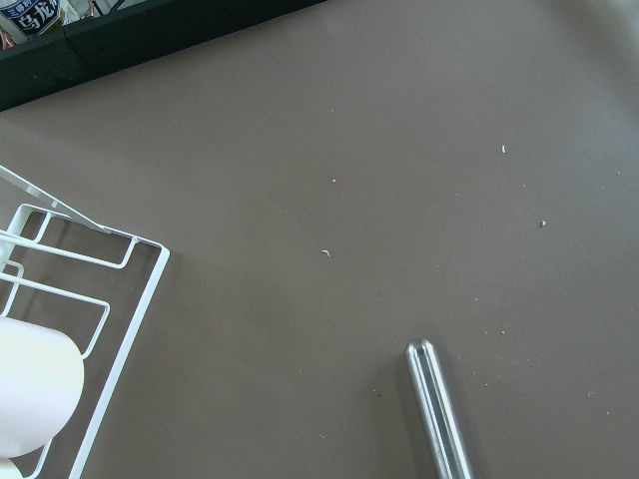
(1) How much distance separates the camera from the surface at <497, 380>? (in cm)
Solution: 34.5
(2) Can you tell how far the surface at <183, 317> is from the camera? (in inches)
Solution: 14.5
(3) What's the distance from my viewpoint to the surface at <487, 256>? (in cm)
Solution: 37.1
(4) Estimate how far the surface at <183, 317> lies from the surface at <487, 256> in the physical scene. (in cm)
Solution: 24.7
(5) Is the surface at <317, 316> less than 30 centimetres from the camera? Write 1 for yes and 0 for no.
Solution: 0
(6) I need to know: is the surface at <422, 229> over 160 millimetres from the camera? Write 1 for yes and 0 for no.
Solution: 1
